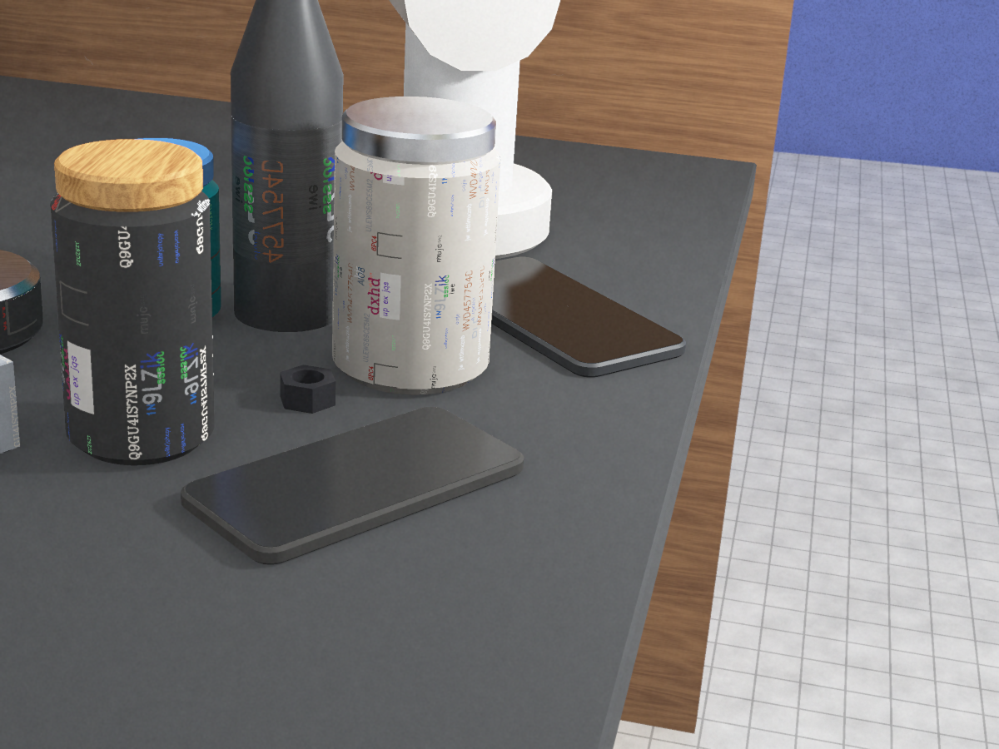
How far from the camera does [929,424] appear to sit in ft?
7.218

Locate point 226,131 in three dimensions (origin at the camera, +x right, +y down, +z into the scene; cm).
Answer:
(-21.7, -19.4, 120.7)

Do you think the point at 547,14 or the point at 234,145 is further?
the point at 547,14

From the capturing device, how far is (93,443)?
682mm

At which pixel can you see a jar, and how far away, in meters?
(415, 243), 0.736 meters

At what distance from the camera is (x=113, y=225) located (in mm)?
637

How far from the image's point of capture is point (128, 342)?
0.659 meters

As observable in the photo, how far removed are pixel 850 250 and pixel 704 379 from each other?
212.1 cm

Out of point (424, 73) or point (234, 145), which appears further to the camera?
point (424, 73)

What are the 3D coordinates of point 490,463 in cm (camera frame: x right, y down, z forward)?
(-0.4, 4.1, 69.4)

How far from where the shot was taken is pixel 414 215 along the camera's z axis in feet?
2.396

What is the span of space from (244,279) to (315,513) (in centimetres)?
23.2

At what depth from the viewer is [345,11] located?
1298mm

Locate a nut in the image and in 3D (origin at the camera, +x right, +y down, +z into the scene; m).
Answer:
(307, 389), at (-0.094, 0.007, 0.744)

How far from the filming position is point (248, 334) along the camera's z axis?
836 mm

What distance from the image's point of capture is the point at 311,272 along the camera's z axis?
32.75 inches

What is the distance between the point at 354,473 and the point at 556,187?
0.489m

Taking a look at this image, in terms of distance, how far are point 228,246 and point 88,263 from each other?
1.044 feet
